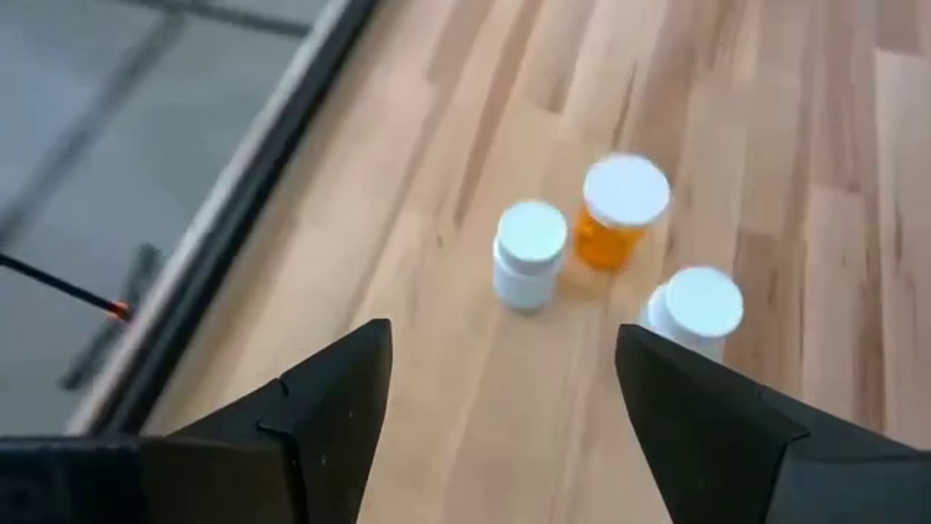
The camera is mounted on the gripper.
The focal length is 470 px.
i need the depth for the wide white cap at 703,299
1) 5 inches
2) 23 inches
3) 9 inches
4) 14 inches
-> 3
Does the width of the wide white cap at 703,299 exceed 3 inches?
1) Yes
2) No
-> 2
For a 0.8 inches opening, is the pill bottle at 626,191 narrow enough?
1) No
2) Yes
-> 1
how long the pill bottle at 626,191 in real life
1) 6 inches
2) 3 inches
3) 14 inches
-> 2
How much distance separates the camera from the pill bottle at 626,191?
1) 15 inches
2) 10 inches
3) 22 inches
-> 2
